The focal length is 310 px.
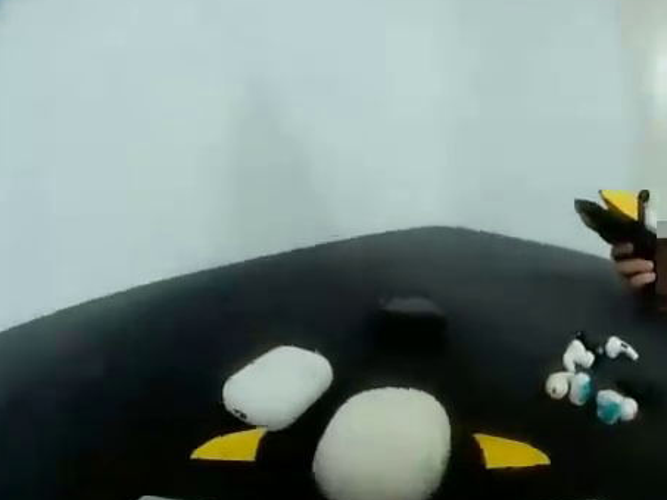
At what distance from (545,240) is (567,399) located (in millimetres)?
661

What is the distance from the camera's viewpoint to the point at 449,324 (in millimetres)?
242

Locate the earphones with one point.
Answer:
(589,380)

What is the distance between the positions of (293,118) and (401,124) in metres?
0.313

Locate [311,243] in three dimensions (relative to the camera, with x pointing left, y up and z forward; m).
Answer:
(0.043, 0.013, 0.600)

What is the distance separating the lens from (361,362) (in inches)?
7.62

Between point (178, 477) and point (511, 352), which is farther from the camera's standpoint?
point (511, 352)

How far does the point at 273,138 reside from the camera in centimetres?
50.0

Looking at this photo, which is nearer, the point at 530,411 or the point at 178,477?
the point at 178,477

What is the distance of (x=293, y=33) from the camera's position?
46.6cm

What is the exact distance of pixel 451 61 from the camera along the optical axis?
0.730 m

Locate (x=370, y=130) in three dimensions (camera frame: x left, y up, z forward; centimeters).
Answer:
(-7.4, 26.6, 64.9)

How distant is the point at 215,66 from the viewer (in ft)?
1.304

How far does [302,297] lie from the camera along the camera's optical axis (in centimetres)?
31.7

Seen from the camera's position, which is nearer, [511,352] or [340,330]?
[511,352]

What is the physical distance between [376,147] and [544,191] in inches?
16.69

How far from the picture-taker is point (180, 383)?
0.170 m

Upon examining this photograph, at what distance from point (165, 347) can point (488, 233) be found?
784 mm
